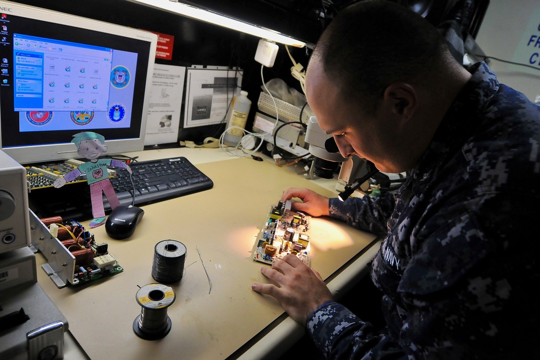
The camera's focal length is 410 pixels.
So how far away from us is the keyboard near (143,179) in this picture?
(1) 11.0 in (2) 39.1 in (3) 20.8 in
(2)
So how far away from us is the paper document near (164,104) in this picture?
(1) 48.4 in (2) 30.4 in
(1)
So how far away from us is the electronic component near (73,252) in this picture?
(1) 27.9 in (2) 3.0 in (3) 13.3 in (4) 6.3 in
(1)
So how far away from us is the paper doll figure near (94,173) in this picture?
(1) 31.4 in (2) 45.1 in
(1)
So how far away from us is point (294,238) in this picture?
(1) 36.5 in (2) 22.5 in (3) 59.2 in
(1)
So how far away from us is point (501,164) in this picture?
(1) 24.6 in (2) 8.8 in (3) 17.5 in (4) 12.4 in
(1)
